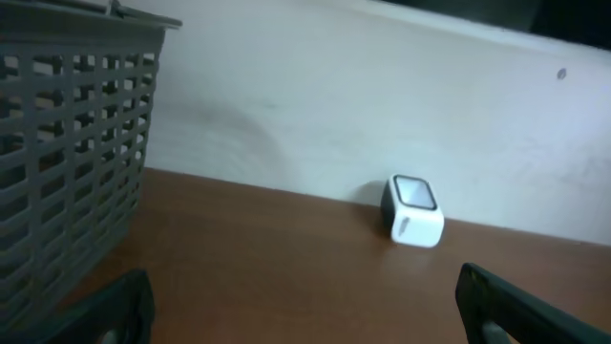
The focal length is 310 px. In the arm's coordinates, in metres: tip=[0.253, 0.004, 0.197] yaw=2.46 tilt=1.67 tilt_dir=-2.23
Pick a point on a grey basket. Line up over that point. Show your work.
Grey basket: pixel (81, 48)
Going straight down, the gripper lands: below the picture
Offset right in the picture ≈ -0.176 m
Offset up in the picture ≈ 0.165 m
Picture right, in the arm's axes = (cos(yaw), sin(yaw)) = (cos(2.46), sin(2.46)) = (-0.777, 0.630)
Picture up, in the arm's axes = (-sin(yaw), cos(yaw)) = (-0.630, -0.777)
Move = offset right × picture right + offset up × picture up = -0.176 × (-0.777, 0.630) + 0.165 × (-0.630, -0.777) = (0.033, -0.239) m
Goal = tip + move = (0.253, 0.004) + (0.033, -0.239) = (0.286, -0.235) m
Distance to move = √(0.033² + (-0.239)²) = 0.241 m
Lined up before the move (within 0.02 m)? 0.241 ≥ 0.02, so no
